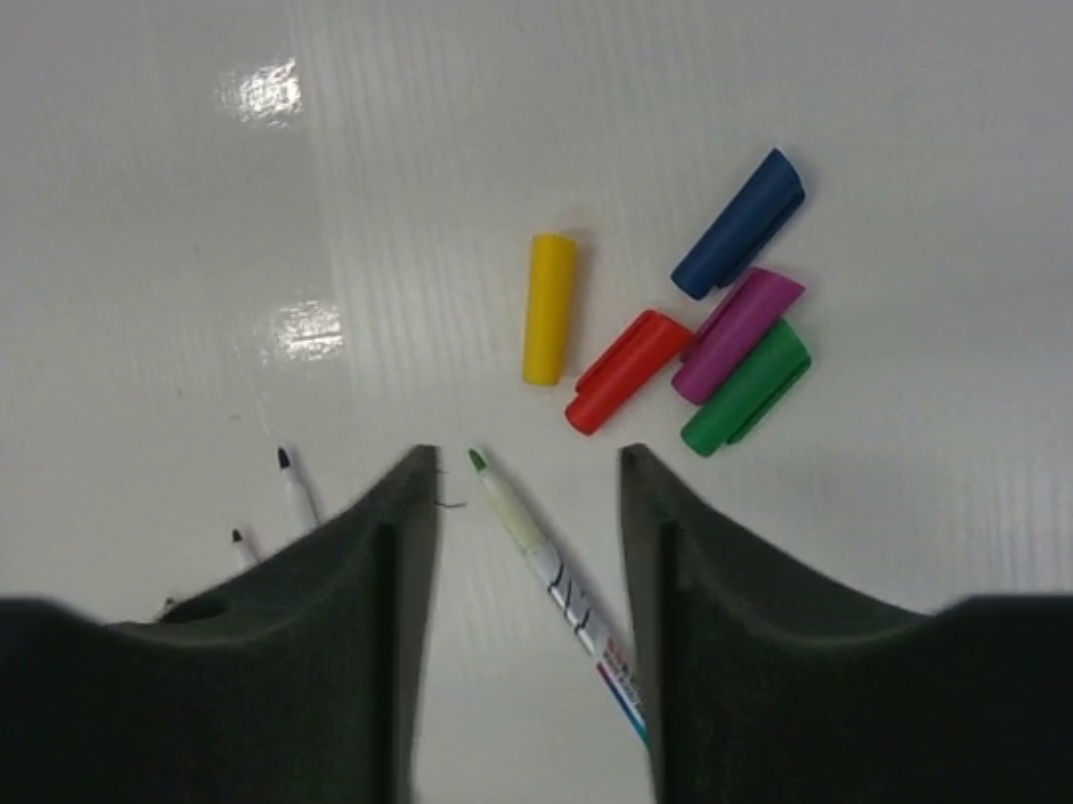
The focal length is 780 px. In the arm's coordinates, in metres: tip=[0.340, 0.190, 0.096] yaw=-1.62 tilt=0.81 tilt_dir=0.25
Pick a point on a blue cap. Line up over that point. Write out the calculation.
Blue cap: pixel (767, 200)
Going straight down, the gripper lands at: (608, 402)
Gap right in the picture ≈ 0.041 m
Gap up in the picture ≈ 0.054 m
Picture right, in the arm's axes = (cos(yaw), sin(yaw)) = (cos(-1.62), sin(-1.62)) = (-0.049, -0.999)
Picture up, in the arm's axes = (-sin(yaw), cos(yaw)) = (0.999, -0.049)
Move = gap right * picture right + gap up * picture up = 0.041 * (-0.049, -0.999) + 0.054 * (0.999, -0.049) = (0.052, -0.044) m
New position = tip + move = (0.340, 0.190) + (0.052, -0.044) = (0.392, 0.146) m
Length of the move = sqrt(0.052^2 + (-0.044)^2) = 0.068 m
Lined up before moving (within 0.02 m)? 0.068 >= 0.02, so no
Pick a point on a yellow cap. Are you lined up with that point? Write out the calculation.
Yellow cap: pixel (550, 303)
Going straight down, the gripper lands at: (608, 402)
Gap right in the picture ≈ -0.015 m
Gap up in the picture ≈ 0.027 m
Picture right, in the arm's axes = (cos(yaw), sin(yaw)) = (cos(-1.62), sin(-1.62)) = (-0.049, -0.999)
Picture up, in the arm's axes = (-sin(yaw), cos(yaw)) = (0.999, -0.049)
Move = gap right * picture right + gap up * picture up = -0.015 * (-0.049, -0.999) + 0.027 * (0.999, -0.049) = (0.028, 0.014) m
New position = tip + move = (0.340, 0.190) + (0.028, 0.014) = (0.368, 0.204) m
Length of the move = sqrt(0.028^2 + 0.014^2) = 0.031 m
Lined up (within 0.02 m)? 0.031 >= 0.02, so no
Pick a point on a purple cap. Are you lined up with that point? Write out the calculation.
Purple cap: pixel (767, 293)
Going straight down, the gripper lands at: (608, 402)
Gap right in the picture ≈ 0.043 m
Gap up in the picture ≈ 0.030 m
Picture right, in the arm's axes = (cos(yaw), sin(yaw)) = (cos(-1.62), sin(-1.62)) = (-0.049, -0.999)
Picture up, in the arm's axes = (-sin(yaw), cos(yaw)) = (0.999, -0.049)
Move = gap right * picture right + gap up * picture up = 0.043 * (-0.049, -0.999) + 0.030 * (0.999, -0.049) = (0.028, -0.044) m
New position = tip + move = (0.340, 0.190) + (0.028, -0.044) = (0.368, 0.146) m
Length of the move = sqrt(0.028^2 + (-0.044)^2) = 0.052 m
Lined up (within 0.02 m)? 0.052 >= 0.02, so no
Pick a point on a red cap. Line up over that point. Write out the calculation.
Red cap: pixel (655, 337)
Going straight down, the gripper lands at: (608, 402)
Gap right in the picture ≈ 0.013 m
Gap up in the picture ≈ 0.019 m
Picture right, in the arm's axes = (cos(yaw), sin(yaw)) = (cos(-1.62), sin(-1.62)) = (-0.049, -0.999)
Picture up, in the arm's axes = (-sin(yaw), cos(yaw)) = (0.999, -0.049)
Move = gap right * picture right + gap up * picture up = 0.013 * (-0.049, -0.999) + 0.019 * (0.999, -0.049) = (0.018, -0.014) m
New position = tip + move = (0.340, 0.190) + (0.018, -0.014) = (0.358, 0.176) m
Length of the move = sqrt(0.018^2 + (-0.014)^2) = 0.023 m
Lined up before moving (within 0.02 m)? 0.023 >= 0.02, so no
